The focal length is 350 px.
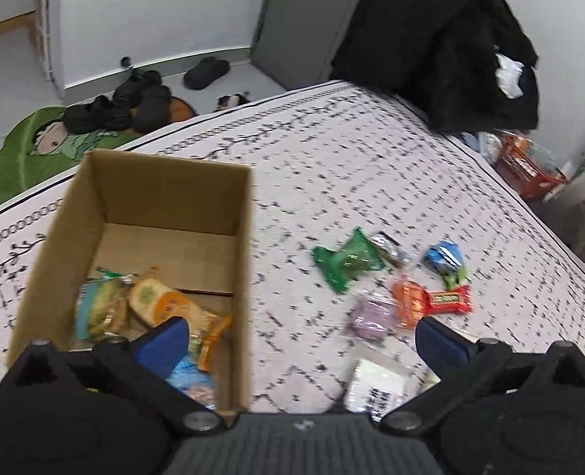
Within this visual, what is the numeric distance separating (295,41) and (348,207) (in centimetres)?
121.2

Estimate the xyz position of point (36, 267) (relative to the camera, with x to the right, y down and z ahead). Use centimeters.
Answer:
(-17.6, 2.1, 19.0)

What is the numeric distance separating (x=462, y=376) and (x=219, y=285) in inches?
10.37

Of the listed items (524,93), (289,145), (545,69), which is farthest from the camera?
(545,69)

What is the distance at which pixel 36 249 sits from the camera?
0.284m

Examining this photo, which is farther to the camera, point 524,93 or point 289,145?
point 524,93

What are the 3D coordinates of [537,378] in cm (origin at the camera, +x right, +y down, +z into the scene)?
(5.9, 3.4, 6.3)

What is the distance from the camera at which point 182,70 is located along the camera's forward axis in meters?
1.336

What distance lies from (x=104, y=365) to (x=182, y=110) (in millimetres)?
1262

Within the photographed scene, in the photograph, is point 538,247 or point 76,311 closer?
point 76,311

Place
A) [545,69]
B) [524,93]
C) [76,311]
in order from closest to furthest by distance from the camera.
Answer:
[76,311]
[524,93]
[545,69]

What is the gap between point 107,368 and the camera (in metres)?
0.077

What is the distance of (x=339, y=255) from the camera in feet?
1.125

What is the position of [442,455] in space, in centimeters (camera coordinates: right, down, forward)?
(2.6, 3.9, 4.8)

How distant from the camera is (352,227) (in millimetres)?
405

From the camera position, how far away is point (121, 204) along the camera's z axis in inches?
12.12

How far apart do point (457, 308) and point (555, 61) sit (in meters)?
0.857

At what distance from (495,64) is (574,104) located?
0.403 meters

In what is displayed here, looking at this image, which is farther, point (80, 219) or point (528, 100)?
point (528, 100)

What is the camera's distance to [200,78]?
128.6cm

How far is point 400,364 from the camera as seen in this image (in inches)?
12.10

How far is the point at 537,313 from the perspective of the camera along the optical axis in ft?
1.269

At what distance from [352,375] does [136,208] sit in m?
0.257
